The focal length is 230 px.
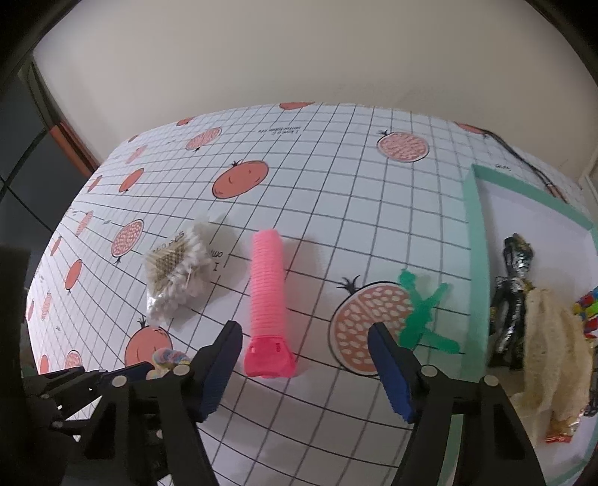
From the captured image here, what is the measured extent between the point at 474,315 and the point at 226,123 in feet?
1.266

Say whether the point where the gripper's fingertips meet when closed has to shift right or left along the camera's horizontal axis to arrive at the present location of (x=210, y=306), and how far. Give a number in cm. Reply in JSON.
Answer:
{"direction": "left", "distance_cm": 7.2}

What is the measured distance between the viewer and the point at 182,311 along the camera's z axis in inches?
6.41

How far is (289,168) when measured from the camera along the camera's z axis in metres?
0.216

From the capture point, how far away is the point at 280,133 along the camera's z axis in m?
0.253

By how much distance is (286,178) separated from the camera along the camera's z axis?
8.25 inches

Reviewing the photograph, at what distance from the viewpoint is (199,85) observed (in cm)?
33.6

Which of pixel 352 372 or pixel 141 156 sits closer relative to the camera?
pixel 352 372

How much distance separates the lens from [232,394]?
4.91 inches

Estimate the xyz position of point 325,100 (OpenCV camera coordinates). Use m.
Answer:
(0.037, -0.264, 0.315)

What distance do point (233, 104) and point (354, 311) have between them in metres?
0.439

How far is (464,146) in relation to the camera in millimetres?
217

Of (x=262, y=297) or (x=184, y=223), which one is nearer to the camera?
(x=262, y=297)

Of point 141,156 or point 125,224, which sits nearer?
point 125,224

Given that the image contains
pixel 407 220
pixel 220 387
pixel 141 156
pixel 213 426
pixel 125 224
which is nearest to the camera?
pixel 220 387

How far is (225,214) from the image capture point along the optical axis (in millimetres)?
201

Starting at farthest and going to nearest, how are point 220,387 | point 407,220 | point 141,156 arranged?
point 141,156 > point 407,220 > point 220,387

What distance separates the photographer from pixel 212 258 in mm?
172

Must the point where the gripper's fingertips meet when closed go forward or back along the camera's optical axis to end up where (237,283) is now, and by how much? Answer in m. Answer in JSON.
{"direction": "forward", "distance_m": 0.039}

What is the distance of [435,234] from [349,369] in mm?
122

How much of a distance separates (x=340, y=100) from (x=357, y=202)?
9.69 inches

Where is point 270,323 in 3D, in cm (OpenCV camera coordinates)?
(-2.0, 3.9, 13.2)

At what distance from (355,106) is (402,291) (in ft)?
0.923

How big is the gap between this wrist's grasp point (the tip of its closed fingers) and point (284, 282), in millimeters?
41

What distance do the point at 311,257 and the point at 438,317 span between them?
101 millimetres

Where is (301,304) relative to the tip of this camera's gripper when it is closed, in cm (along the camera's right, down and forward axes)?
(-0.2, -0.6, 2.3)

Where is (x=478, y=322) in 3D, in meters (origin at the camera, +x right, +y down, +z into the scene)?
(0.115, 0.042, 0.113)
